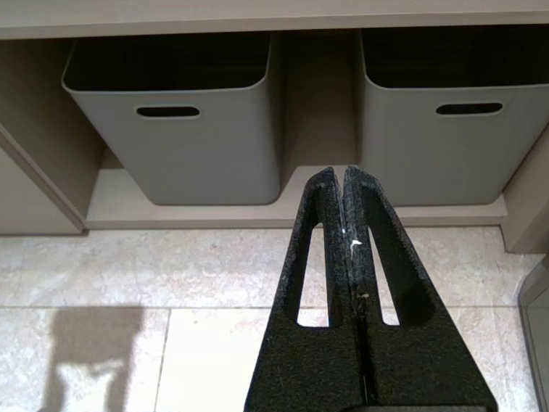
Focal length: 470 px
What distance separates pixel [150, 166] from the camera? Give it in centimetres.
The depth is 71.1cm.

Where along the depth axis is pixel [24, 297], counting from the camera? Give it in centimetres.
81.1cm.

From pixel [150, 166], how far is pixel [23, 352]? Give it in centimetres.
Estimated: 36.3cm.

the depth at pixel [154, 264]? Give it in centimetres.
It's 82.1cm away.

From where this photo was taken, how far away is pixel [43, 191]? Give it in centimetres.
Roughly 72.1cm.

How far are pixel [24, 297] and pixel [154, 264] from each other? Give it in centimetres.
I'd say 21.9cm.

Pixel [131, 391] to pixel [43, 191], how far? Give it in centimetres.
Somewhere around 32.7cm.

